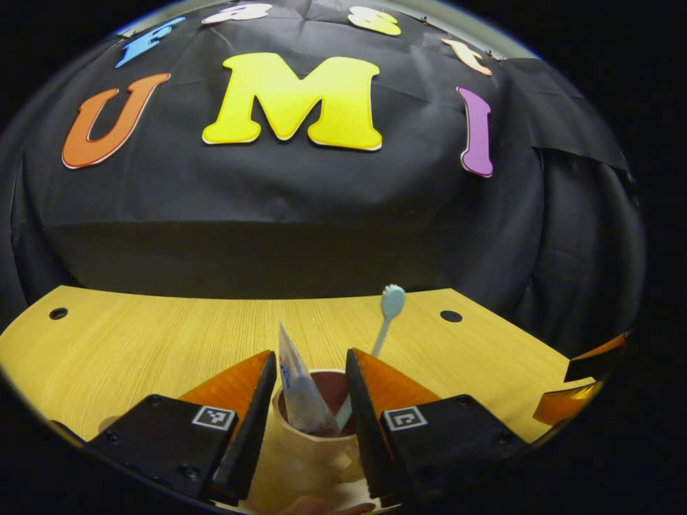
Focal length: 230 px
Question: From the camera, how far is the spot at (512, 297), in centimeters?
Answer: 78.1 cm

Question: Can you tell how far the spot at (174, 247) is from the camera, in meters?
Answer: 0.366 m

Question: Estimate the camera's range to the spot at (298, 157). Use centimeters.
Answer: 38.5 cm

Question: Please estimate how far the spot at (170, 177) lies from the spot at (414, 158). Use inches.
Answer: 19.9 in

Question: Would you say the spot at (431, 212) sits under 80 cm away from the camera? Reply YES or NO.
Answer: YES

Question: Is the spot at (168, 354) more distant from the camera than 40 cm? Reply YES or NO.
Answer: NO

